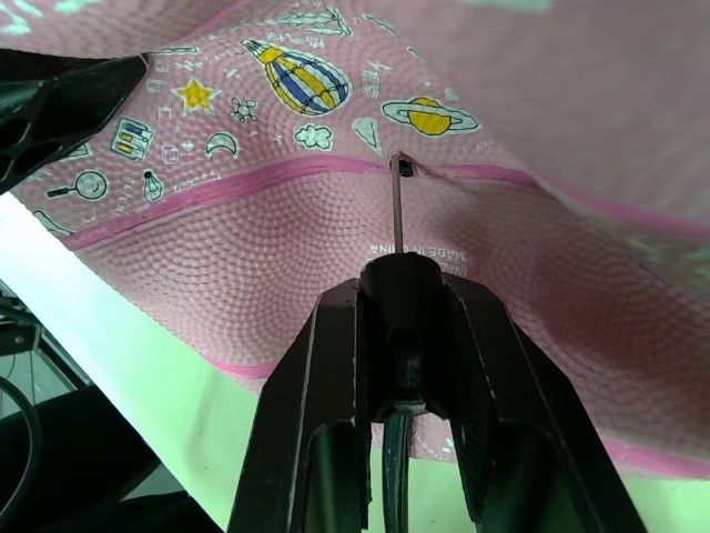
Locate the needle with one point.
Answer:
(395, 205)

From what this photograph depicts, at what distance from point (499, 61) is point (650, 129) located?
2.5 centimetres

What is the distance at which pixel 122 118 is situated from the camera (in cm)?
10.6

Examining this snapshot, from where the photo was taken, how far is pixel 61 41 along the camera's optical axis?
0.06 m

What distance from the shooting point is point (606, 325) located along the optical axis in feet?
0.29

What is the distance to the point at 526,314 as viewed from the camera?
3.86 inches

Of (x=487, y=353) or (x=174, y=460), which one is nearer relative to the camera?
(x=487, y=353)

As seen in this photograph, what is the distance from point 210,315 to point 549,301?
85 mm

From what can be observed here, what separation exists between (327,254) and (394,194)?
27 mm

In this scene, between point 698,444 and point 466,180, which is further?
point 466,180

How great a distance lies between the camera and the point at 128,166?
0.11m

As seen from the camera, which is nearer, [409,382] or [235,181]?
[409,382]

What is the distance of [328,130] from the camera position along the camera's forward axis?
0.11m

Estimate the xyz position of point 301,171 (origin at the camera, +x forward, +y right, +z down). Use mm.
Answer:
(120, -15, -24)

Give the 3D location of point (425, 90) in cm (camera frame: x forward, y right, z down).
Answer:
(9.5, 1.5, -3.7)

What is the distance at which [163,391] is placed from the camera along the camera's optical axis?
11.13 inches

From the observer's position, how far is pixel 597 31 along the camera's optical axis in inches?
2.46
